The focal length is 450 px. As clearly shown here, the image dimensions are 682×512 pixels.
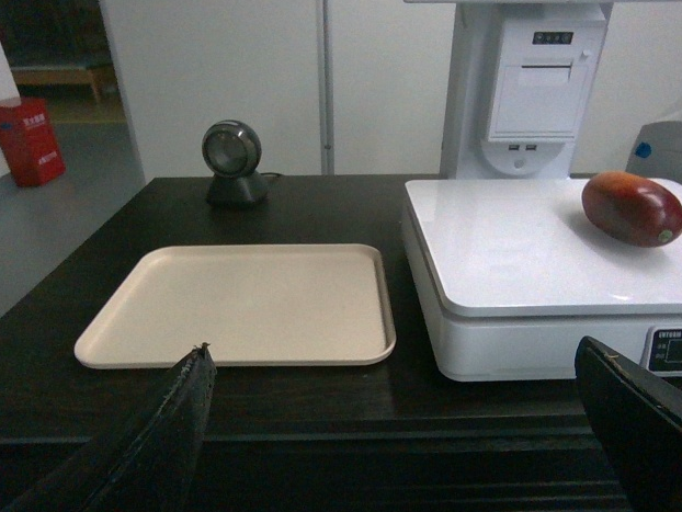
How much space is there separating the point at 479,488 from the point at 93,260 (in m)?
0.530

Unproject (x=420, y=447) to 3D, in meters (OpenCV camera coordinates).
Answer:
(0.065, 0.157, 0.354)

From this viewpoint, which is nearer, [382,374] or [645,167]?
[382,374]

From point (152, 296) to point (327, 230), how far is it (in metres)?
0.253

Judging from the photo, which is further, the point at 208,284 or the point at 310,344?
the point at 208,284

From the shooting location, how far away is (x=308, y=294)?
499mm

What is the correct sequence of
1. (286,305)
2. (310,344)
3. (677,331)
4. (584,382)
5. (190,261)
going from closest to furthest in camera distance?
(584,382), (677,331), (310,344), (286,305), (190,261)

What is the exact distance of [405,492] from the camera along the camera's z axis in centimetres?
37.4

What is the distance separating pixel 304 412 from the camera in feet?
1.175

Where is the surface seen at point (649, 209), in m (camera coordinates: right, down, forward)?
(0.266, -0.040, 0.373)

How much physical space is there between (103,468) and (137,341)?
0.408 meters

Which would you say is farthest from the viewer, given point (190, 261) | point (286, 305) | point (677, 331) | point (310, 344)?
point (190, 261)

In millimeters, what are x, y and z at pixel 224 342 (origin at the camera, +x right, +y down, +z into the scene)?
(-113, 85, 431)

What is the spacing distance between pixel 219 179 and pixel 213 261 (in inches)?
8.00

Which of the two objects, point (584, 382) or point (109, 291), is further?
point (109, 291)

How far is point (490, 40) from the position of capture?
0.542m

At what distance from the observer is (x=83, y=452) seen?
0.232 feet

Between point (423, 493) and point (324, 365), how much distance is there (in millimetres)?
141

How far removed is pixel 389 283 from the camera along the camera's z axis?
0.514 m

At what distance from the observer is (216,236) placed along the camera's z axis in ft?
2.100

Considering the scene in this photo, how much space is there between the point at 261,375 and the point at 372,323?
0.122 metres

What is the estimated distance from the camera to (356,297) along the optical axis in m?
0.488

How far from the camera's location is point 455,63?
0.602 meters
